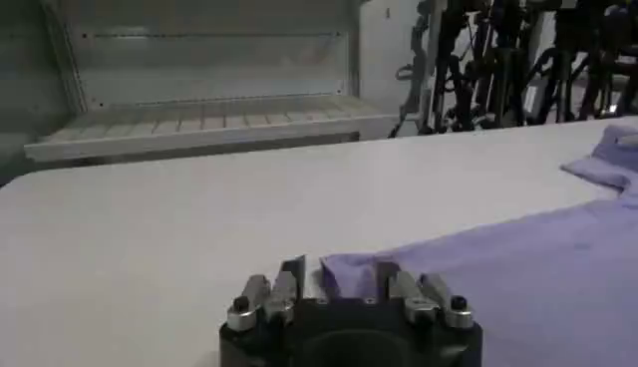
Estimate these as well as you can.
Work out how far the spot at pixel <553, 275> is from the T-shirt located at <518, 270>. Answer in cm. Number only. 2.2
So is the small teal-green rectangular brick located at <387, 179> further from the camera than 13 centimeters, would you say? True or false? not in the image
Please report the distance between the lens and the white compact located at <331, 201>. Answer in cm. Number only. white compact not visible
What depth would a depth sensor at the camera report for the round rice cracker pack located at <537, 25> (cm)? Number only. round rice cracker pack not found
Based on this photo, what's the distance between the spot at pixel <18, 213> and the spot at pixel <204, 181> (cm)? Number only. 17.2
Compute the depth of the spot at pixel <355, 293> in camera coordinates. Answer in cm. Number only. 21.6
